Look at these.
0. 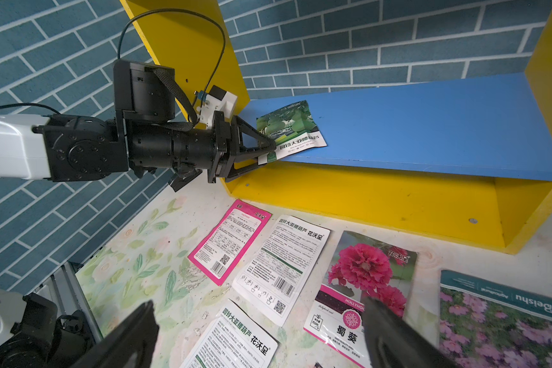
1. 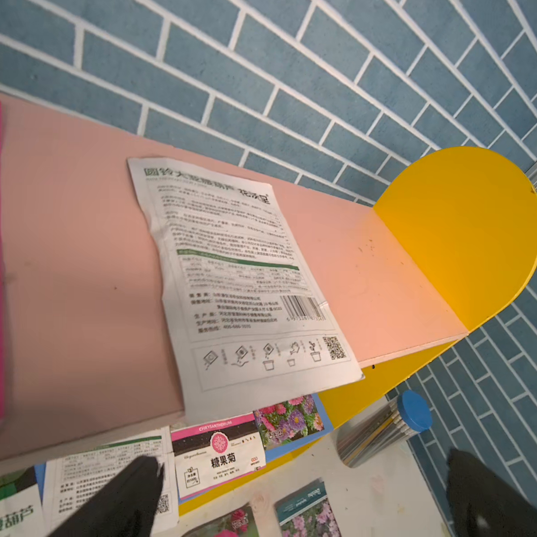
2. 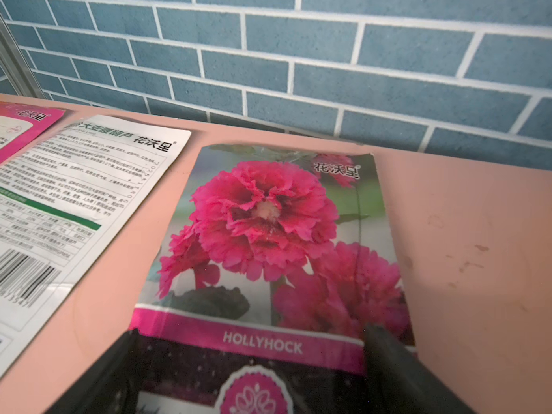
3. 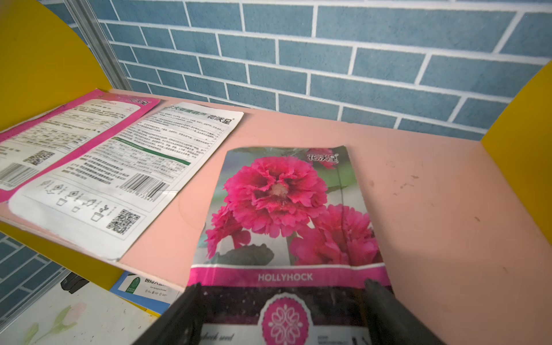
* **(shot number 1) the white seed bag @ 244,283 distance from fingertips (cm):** 11.2
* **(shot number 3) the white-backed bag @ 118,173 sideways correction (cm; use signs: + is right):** -14.0
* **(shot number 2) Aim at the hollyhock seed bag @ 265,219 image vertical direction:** up
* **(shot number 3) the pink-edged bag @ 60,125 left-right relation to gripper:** left
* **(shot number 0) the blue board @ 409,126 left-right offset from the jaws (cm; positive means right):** 23.0
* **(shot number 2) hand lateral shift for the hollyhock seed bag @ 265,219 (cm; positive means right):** 0.9
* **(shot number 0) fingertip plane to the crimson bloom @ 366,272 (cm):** 18.8
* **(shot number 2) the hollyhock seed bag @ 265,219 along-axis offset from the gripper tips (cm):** 5.0
